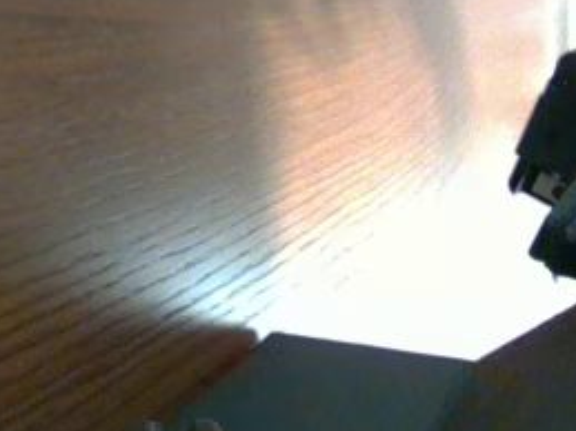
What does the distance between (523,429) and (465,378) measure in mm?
50

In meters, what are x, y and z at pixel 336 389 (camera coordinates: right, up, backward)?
(0.015, -0.057, -0.243)

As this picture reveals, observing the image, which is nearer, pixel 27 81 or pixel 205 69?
pixel 27 81

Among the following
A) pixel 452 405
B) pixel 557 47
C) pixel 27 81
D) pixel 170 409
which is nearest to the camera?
pixel 27 81

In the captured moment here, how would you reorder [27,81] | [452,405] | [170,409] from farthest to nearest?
[170,409]
[452,405]
[27,81]

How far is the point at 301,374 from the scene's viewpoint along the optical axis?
260mm

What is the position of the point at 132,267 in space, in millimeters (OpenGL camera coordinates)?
(-50, -17, -225)

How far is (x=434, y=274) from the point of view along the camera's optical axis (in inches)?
21.01

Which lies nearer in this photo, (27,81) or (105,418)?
(27,81)

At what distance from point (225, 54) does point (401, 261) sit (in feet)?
0.766

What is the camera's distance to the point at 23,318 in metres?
0.183

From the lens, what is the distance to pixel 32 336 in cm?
18.6

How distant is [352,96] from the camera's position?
1.261ft

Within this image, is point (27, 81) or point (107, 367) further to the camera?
point (107, 367)

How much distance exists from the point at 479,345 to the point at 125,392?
499 mm

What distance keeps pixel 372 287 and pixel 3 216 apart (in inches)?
10.88

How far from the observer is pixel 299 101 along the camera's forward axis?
1.074 ft

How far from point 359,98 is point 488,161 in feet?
1.036

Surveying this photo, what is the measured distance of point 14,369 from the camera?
181 millimetres

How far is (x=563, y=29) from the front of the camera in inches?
42.01

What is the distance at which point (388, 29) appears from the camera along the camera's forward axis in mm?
430

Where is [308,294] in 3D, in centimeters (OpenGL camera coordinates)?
(0.8, -3.7, -34.5)

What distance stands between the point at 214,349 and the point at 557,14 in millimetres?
878
